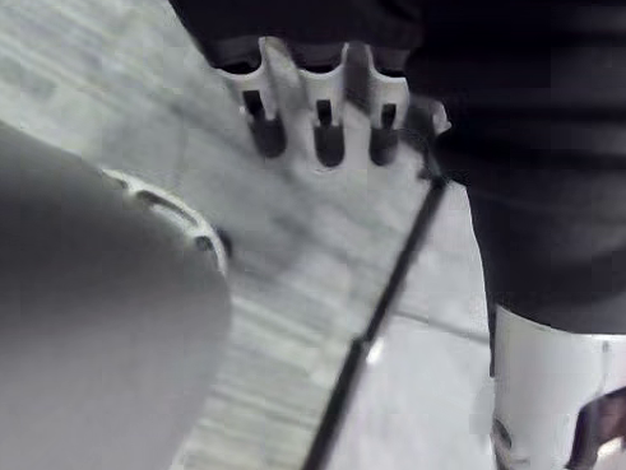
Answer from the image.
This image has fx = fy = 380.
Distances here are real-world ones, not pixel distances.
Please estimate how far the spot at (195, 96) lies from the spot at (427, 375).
The estimated distance from the spot at (427, 375) to the spot at (195, 96) is 55.1 cm.
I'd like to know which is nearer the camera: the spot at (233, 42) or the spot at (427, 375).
Between the spot at (233, 42) and the spot at (427, 375), the one more in the foreground is the spot at (233, 42).
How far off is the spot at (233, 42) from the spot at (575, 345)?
Taking depth into account, the spot at (575, 345) and the spot at (233, 42) are 10.8 cm apart.
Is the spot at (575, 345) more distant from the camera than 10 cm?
No.
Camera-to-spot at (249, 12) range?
Looking through the camera, the spot at (249, 12) is about 9.1 cm away.
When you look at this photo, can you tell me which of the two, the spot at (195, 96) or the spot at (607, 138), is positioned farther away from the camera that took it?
Seen from the camera, of the spot at (195, 96) and the spot at (607, 138) the further one is the spot at (195, 96).
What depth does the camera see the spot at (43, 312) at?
The distance from the camera to the spot at (43, 312) is 12.0 cm.
